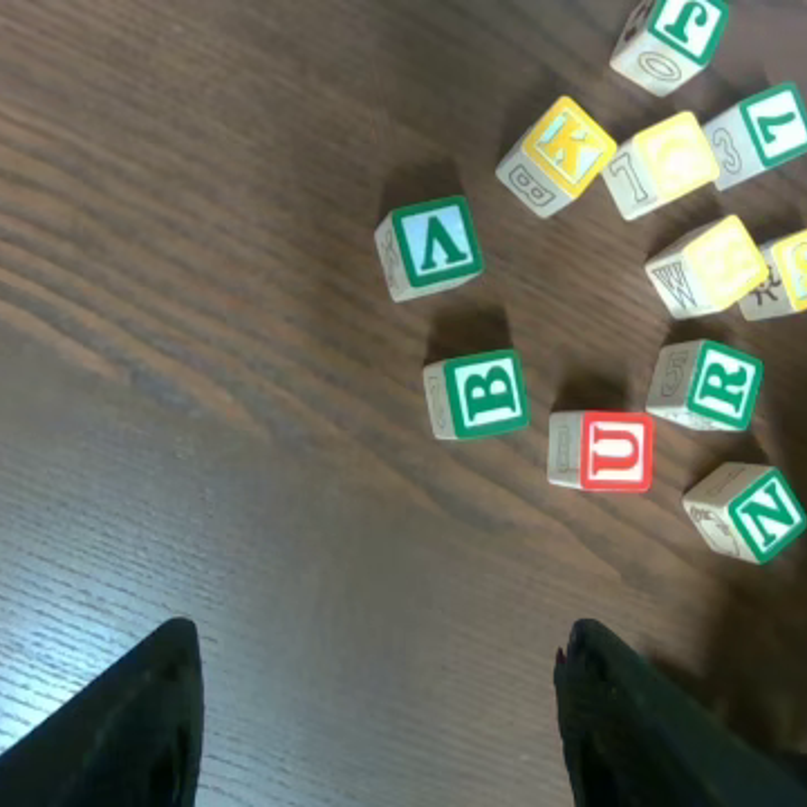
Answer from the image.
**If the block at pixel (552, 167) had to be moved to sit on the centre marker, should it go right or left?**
left

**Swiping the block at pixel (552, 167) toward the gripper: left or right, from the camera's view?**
left

